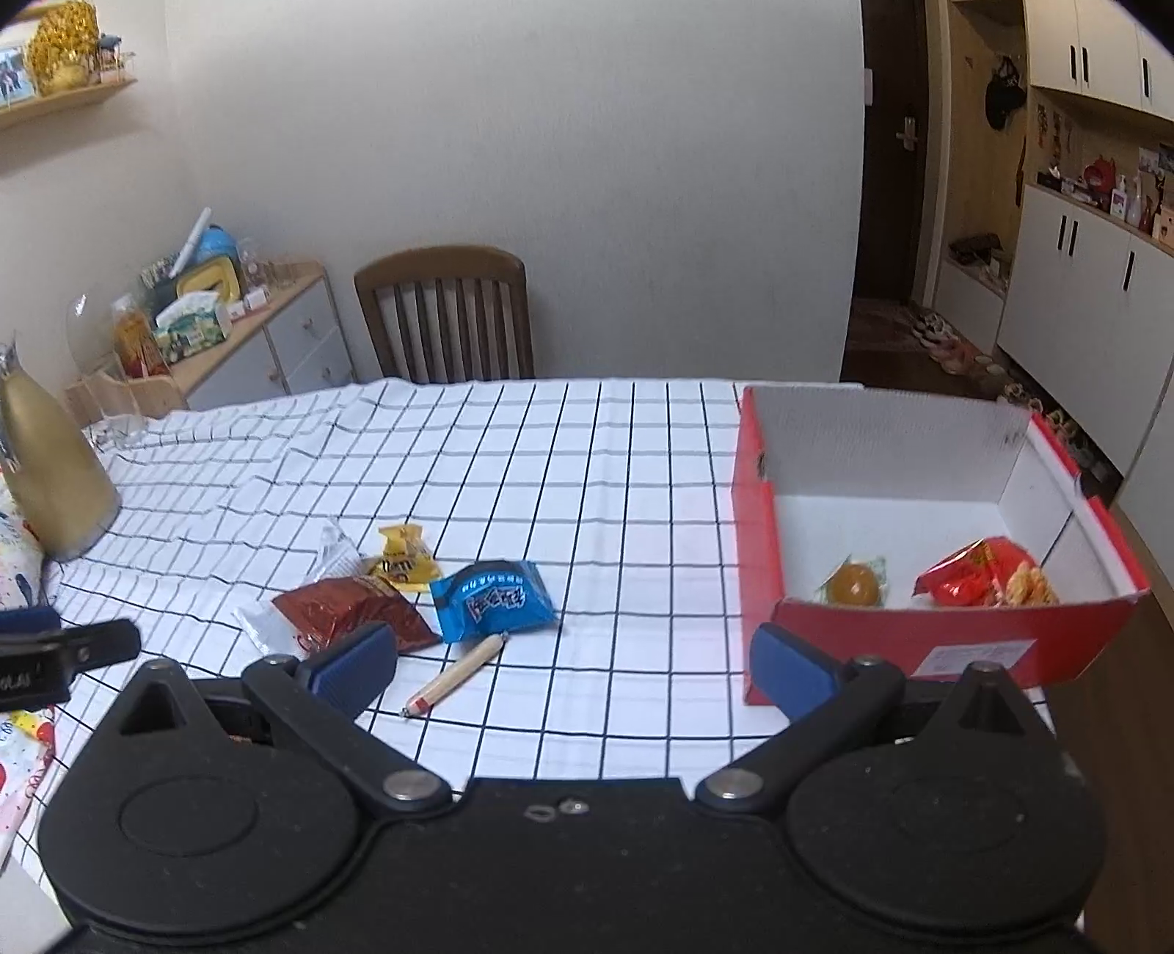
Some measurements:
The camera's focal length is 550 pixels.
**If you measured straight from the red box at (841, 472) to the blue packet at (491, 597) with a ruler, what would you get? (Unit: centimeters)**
30.0 cm

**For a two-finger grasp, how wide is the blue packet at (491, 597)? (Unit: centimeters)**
5.0 cm

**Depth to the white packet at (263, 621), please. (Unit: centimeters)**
35.2 cm

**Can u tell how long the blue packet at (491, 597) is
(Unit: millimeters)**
77 mm

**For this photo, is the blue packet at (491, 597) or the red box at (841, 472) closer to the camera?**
the blue packet

